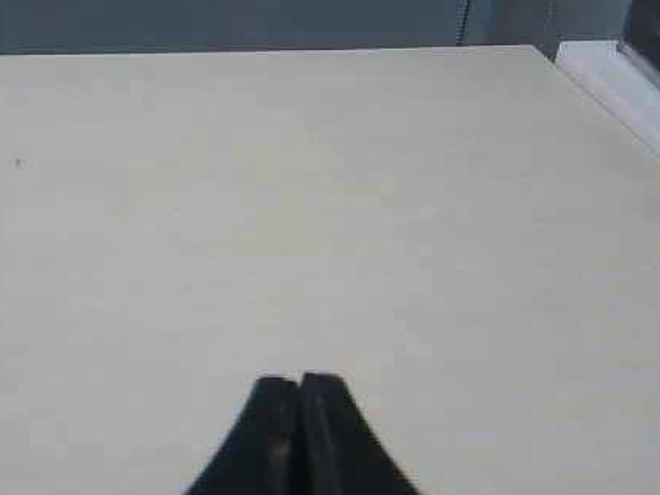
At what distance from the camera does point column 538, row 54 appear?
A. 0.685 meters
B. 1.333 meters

A. 0.685 meters

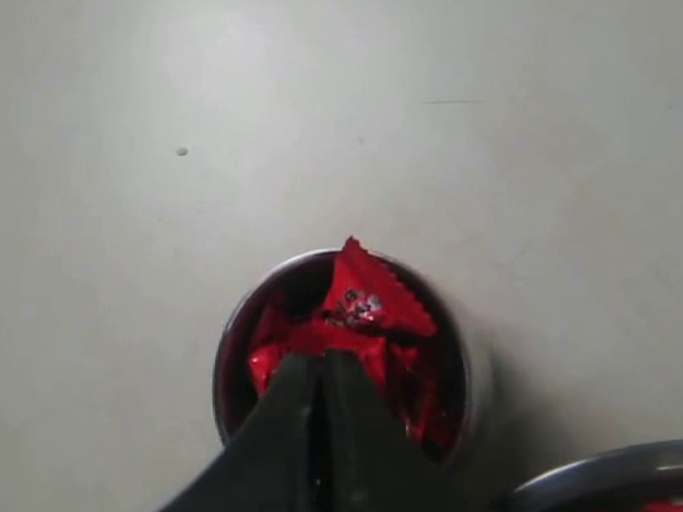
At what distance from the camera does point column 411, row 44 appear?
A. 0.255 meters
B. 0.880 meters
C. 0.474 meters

A. 0.255 meters

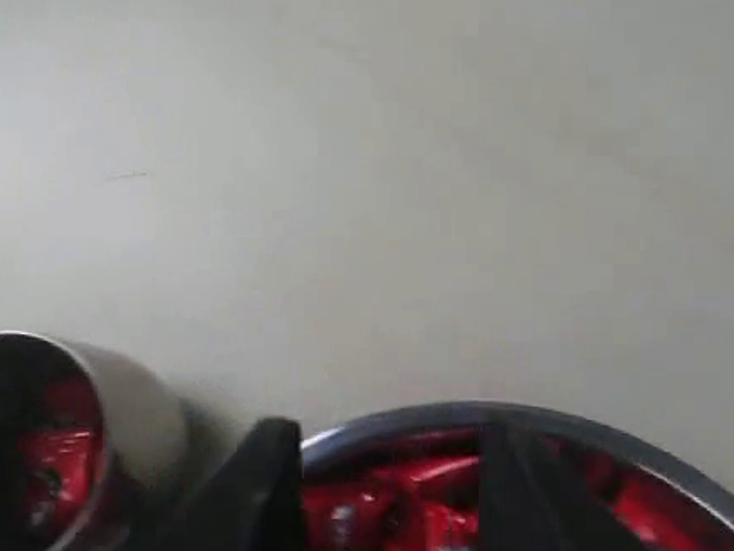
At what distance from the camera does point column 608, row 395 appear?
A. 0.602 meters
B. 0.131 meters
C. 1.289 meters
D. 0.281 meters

D. 0.281 meters

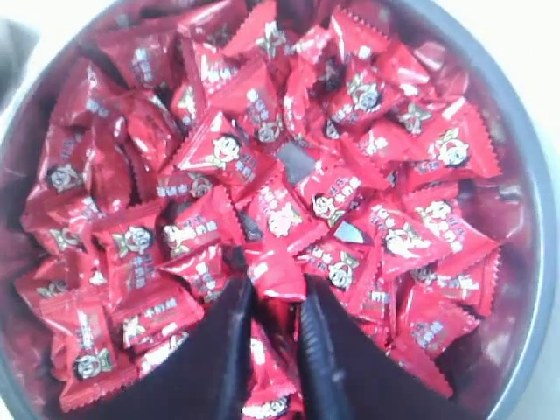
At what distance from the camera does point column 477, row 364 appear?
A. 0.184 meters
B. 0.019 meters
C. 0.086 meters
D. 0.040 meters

A. 0.184 meters

